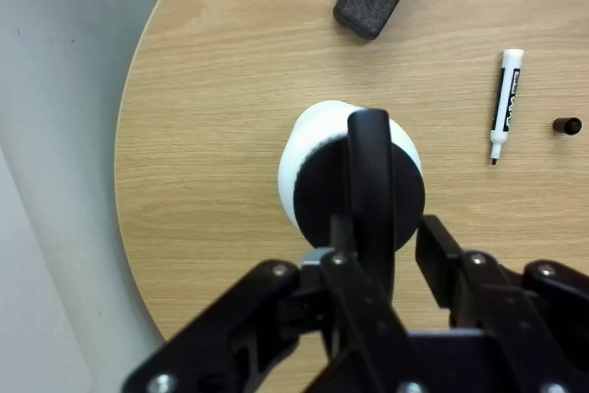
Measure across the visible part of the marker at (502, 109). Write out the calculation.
Real size ≈ 11.8 cm
Endpoints: (493, 164), (514, 49)
Apparent size = √((514 − 493)² + (164 − 49)²) = 117 px
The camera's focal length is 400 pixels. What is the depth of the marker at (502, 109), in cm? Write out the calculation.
Depth = focal length × real size / apparent size = 400 × 11.8 / 117 = 40.3 cm
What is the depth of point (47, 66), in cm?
41.7
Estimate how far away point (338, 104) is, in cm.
40.7
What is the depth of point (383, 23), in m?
0.378
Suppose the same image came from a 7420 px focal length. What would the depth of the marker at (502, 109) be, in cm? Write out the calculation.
Depth = focal length × real size / apparent size = 7420 × 11.8 / 117 = 748.3 cm
